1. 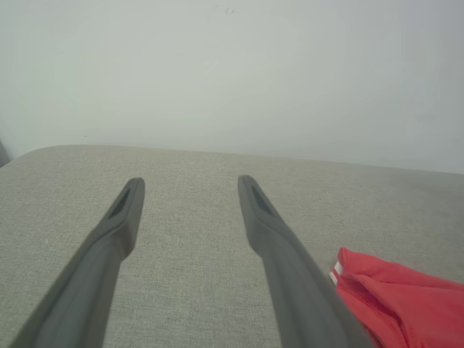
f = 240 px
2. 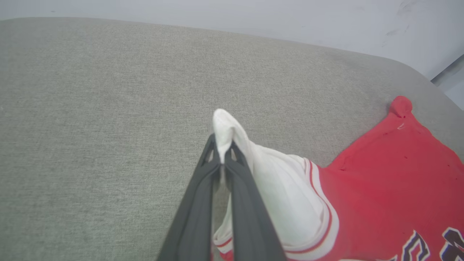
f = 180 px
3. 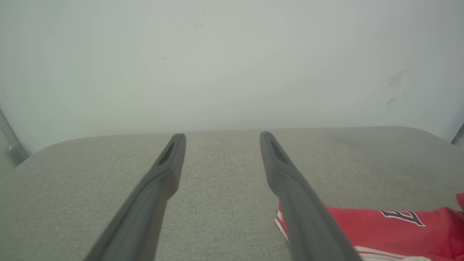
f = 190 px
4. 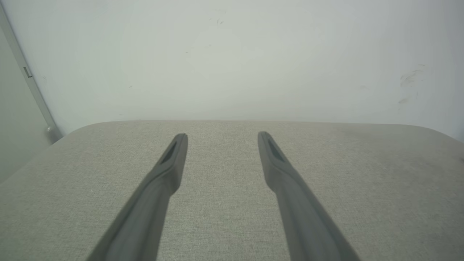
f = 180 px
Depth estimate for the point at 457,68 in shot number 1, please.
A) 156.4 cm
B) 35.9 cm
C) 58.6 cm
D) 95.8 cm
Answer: C
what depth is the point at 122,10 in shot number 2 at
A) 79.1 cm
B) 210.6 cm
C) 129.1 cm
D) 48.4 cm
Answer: D
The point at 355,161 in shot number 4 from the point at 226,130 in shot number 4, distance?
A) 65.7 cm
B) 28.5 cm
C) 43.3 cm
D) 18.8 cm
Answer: B
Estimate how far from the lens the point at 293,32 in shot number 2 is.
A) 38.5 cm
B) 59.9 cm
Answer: B
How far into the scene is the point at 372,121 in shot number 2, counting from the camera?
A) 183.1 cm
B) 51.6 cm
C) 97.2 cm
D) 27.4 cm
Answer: D
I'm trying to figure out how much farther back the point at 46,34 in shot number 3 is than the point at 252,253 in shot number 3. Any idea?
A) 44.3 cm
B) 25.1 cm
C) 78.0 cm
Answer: B
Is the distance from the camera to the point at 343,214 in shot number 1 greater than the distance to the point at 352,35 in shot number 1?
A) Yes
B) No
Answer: B
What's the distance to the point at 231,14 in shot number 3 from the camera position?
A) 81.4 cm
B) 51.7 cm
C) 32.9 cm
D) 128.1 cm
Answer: B
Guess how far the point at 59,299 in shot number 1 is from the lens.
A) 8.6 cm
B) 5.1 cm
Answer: B
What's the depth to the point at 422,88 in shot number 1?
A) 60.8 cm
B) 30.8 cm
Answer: A
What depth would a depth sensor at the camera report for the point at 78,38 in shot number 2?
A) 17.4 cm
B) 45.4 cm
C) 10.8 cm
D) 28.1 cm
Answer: D
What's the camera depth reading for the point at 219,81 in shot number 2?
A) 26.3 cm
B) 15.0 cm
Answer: A
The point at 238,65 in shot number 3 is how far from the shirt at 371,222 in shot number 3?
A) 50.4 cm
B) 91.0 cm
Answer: A
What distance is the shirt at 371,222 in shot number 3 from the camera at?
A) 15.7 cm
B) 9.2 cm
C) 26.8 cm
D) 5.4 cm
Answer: C
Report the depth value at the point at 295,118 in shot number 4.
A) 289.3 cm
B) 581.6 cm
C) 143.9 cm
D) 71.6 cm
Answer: D
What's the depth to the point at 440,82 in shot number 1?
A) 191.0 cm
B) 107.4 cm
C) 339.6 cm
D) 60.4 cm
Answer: D
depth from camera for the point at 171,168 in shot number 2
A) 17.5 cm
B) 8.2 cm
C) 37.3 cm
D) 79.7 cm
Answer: A
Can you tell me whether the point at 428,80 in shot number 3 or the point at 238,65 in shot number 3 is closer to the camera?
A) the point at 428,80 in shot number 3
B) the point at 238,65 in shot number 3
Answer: B
